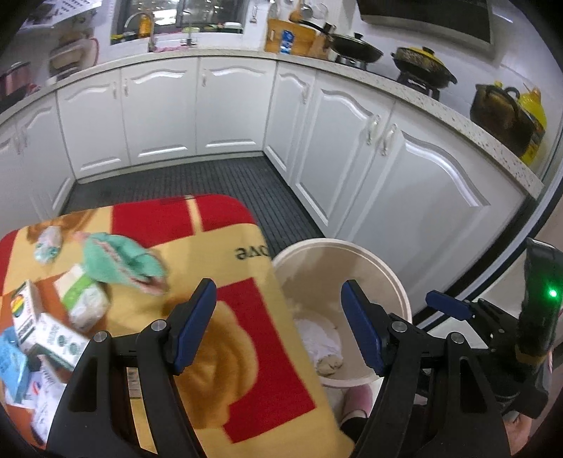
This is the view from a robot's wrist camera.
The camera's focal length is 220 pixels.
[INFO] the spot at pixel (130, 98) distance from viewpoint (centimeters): 82.8
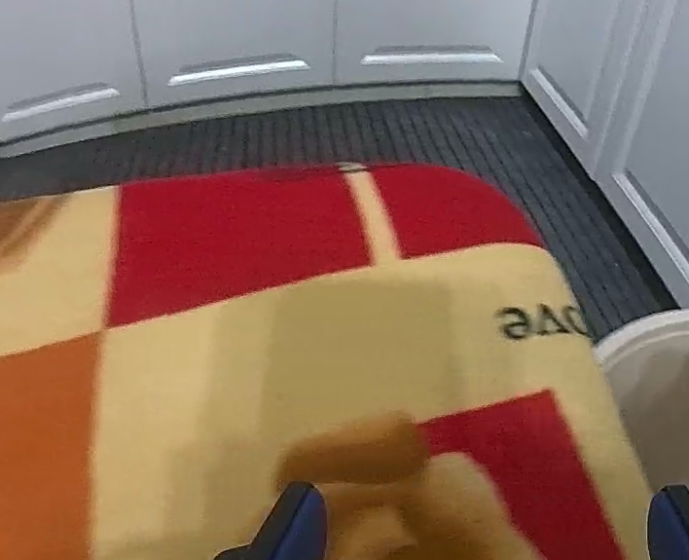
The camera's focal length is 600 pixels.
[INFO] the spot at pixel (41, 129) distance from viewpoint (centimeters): 134.3
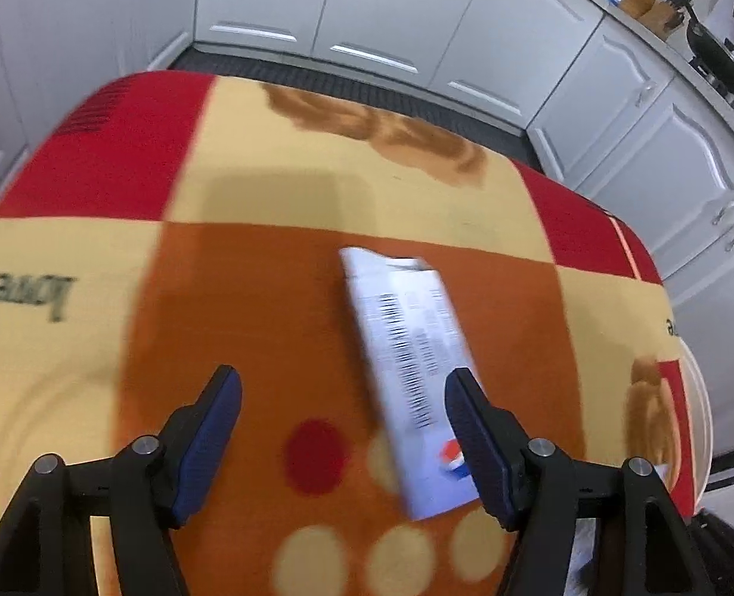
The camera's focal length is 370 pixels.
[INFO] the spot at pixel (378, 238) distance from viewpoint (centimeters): 20.4
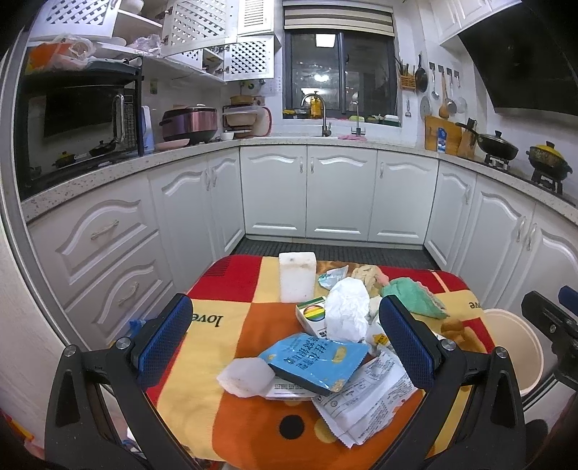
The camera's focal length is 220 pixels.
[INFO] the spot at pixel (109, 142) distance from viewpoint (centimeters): 49.0
